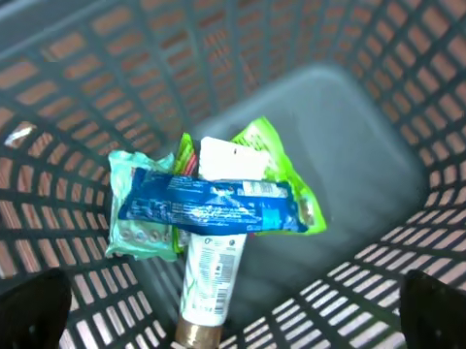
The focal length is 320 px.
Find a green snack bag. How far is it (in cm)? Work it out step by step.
Location: (259, 137)
Edge pixels: (247, 126), (324, 230)
Size in pixels = sqrt((324 - 247)^2 + (230 - 126)^2) = 129 px
Real size: about 14.2 cm
Depth = focal length * real size / size in pixels = 320 * 14.2 / 129 = 35.2 cm
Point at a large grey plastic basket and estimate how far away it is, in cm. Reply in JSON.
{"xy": [390, 83], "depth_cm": 36.1}
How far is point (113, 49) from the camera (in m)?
0.230
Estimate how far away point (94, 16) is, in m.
0.200
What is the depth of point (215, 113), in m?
0.396
